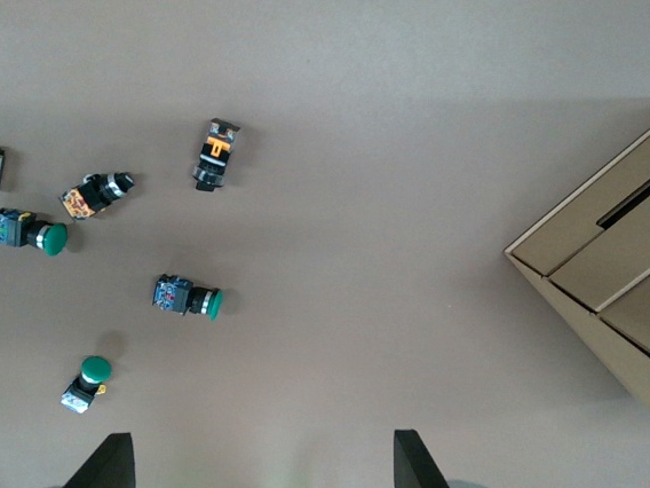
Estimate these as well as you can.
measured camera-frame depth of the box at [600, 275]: 40 cm
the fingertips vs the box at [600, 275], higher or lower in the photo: lower
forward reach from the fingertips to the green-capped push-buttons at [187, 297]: 37 cm
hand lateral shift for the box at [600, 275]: right by 29 cm
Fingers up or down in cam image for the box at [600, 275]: up
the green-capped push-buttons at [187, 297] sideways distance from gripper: left by 11 cm
